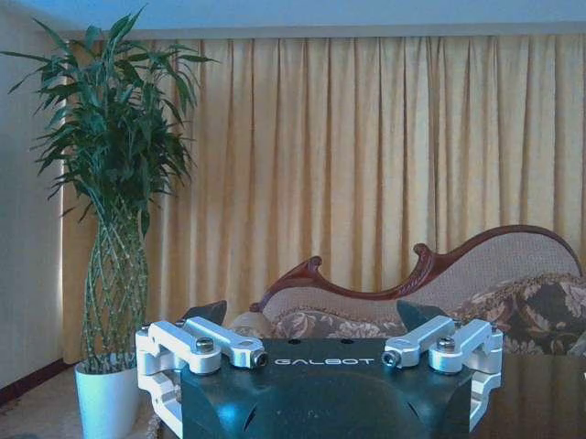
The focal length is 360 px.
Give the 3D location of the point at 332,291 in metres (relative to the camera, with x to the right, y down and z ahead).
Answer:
(0.198, 0.352, 1.872)

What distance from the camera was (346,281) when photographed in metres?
2.421

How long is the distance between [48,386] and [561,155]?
365.9 centimetres

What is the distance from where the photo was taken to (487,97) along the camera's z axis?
7.907 feet

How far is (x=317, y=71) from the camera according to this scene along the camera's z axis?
8.050 ft

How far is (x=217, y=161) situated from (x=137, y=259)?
90.2cm

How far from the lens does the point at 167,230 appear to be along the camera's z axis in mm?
2488

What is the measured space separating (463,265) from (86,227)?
2447 mm

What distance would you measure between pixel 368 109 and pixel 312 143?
44.0 cm

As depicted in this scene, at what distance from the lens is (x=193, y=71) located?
249.7 cm

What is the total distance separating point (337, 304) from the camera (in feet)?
6.015

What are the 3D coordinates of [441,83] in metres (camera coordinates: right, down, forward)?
(0.991, -0.944, 2.411)

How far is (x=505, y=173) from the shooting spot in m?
2.392

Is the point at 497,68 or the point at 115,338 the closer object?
the point at 115,338

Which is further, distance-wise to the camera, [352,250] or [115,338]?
[352,250]

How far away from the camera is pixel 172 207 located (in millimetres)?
2503

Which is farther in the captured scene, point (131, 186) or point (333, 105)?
point (333, 105)

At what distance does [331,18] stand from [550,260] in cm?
179.4

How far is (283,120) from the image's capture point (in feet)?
8.095

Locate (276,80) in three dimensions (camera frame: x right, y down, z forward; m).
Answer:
(-0.121, -0.983, 2.470)

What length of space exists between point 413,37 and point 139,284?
91.25 inches
